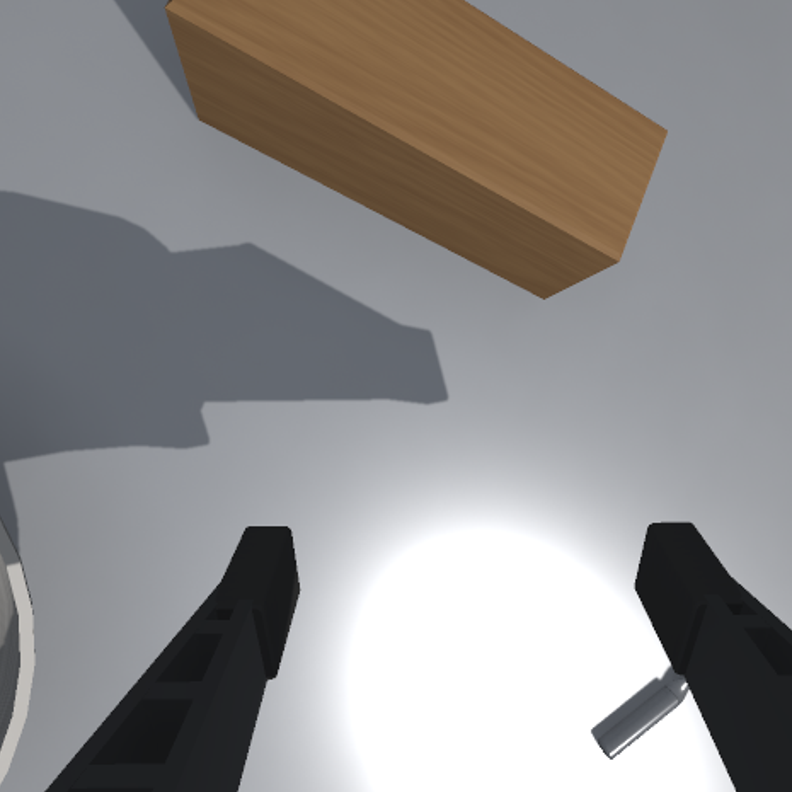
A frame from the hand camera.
Before grasping the block, what lateral and vertical alignment move is needed? Roughly is fine.
Answer:
left 1 centimetre and up 10 centimetres
gripper-frame offset to the drill bit? Roughly is fine.
Answer:
right 7 centimetres, down 11 centimetres and forward 3 centimetres
What's the approach-axis offset to the block from the fingertips? Roughly is fine.
Answer:
7 centimetres
Are my finger tips less than 30 centimetres off from point column 457, row 237?
Answer:
yes
